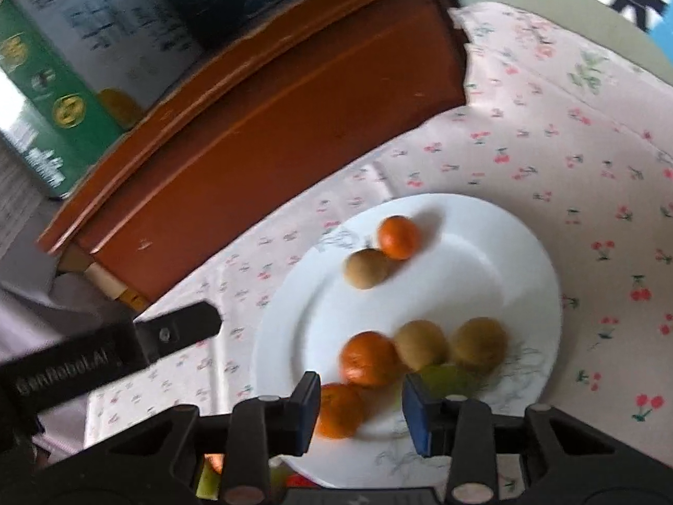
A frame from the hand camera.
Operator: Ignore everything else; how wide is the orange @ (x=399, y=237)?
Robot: Approx. 1.1 inches.
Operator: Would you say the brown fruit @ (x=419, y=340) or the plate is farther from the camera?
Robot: The plate.
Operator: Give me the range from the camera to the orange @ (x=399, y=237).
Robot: Approx. 9.8 inches.
